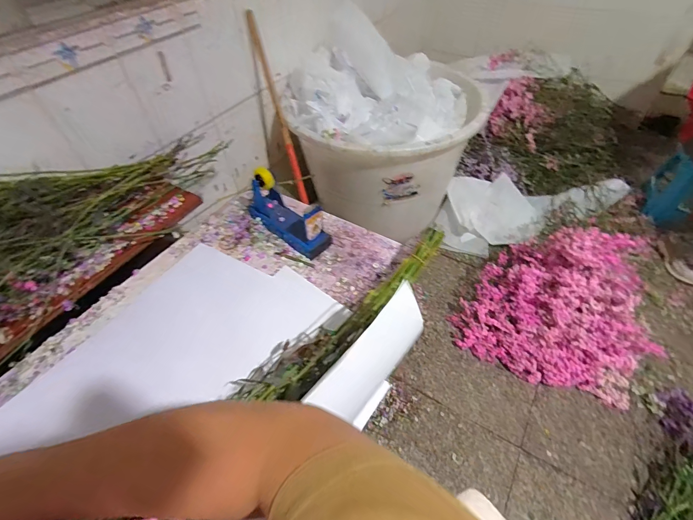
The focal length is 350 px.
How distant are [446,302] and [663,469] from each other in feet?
2.507

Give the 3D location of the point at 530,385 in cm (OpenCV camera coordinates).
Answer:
(60.5, 41.2, 113.5)

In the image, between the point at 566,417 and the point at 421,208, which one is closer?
the point at 566,417

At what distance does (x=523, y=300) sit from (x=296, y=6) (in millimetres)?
1336

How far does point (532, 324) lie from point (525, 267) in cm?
18.7

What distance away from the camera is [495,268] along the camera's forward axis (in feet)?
4.126

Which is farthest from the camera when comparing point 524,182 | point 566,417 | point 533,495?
point 524,182

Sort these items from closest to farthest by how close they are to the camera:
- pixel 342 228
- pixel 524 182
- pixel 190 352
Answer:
1. pixel 190 352
2. pixel 342 228
3. pixel 524 182

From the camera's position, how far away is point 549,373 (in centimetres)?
111.0

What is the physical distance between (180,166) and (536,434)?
1279 mm

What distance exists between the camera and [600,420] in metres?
1.060

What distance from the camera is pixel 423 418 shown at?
1074mm

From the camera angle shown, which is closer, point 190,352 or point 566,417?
point 190,352

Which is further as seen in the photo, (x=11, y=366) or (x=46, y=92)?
(x=46, y=92)

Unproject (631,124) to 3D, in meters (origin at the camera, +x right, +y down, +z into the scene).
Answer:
(1.743, -0.830, 2.109)

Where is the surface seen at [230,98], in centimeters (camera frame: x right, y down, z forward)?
(-38.9, -54.2, 115.7)

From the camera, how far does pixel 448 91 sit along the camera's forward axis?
1.310 metres

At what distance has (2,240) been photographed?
2.001ft

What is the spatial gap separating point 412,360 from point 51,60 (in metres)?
1.257

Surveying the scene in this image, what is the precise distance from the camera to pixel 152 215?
2.628 feet

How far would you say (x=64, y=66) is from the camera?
0.755 meters

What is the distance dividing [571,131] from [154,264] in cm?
194.7

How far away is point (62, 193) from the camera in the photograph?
0.736 metres
